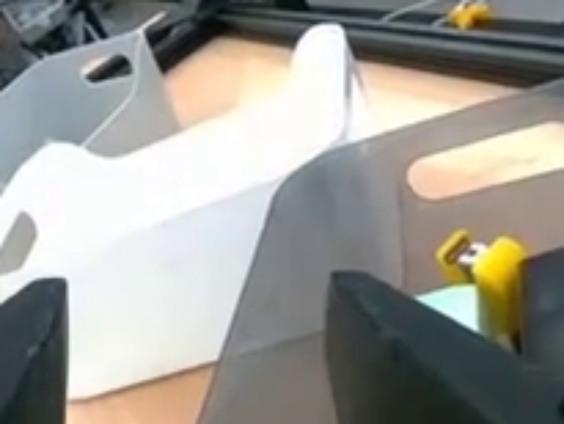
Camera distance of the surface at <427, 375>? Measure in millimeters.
About 83 mm
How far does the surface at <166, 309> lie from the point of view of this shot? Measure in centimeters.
About 38.5 cm
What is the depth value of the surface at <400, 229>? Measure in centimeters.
About 33.9 cm
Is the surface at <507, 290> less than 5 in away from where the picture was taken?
No
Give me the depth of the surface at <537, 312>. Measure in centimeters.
About 27.2 cm
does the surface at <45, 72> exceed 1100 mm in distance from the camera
No
